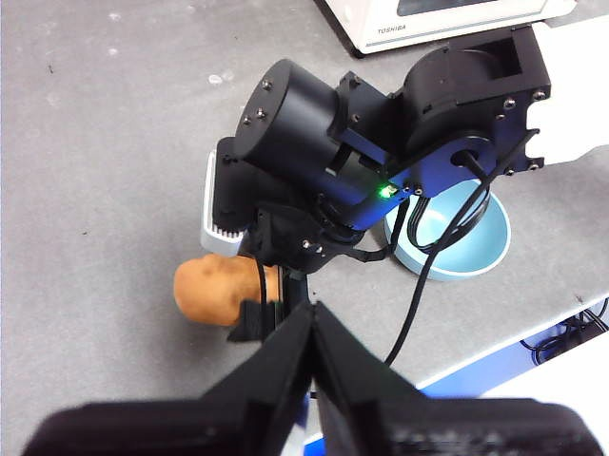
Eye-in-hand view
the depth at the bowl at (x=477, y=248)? roughly 42.4 cm
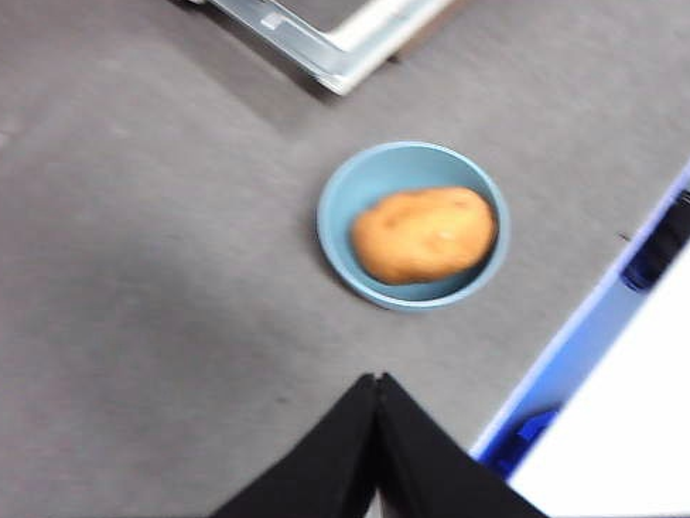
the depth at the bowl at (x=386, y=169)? roughly 44.7 cm
